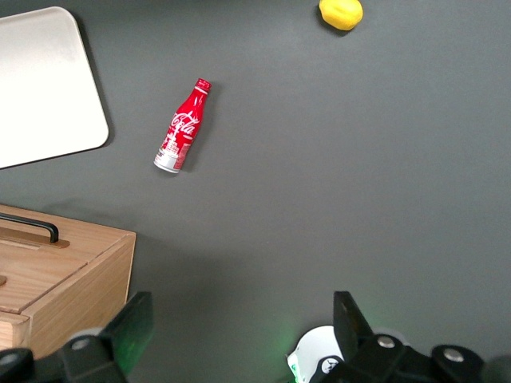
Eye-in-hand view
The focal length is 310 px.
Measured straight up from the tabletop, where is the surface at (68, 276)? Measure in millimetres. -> Roughly 216 millimeters.
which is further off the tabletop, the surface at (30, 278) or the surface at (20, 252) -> The surface at (30, 278).
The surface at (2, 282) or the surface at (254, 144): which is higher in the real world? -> The surface at (2, 282).
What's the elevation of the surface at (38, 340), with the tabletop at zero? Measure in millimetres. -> Roughly 297 millimeters.
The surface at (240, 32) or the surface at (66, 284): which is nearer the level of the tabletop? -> The surface at (240, 32).
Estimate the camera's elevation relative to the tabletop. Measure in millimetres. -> Roughly 649 millimeters.
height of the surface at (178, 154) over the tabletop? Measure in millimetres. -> Roughly 54 millimeters.
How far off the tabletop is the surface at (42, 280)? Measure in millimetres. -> Roughly 241 millimeters.
